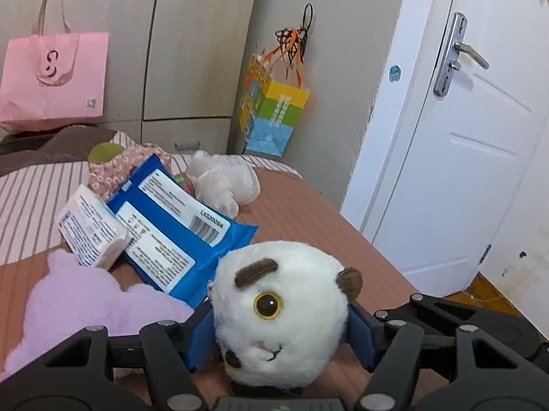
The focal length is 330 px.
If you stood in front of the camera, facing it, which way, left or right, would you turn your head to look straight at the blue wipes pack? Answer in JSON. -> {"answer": "right"}
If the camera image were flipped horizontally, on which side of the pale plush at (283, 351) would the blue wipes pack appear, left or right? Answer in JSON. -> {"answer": "right"}
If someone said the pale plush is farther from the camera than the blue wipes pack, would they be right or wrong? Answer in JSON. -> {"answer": "wrong"}
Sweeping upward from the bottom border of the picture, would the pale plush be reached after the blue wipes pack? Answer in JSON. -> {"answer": "no"}
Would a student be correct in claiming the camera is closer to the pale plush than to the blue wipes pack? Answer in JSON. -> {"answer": "yes"}
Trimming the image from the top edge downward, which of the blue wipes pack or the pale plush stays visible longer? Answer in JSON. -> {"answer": "the pale plush"}
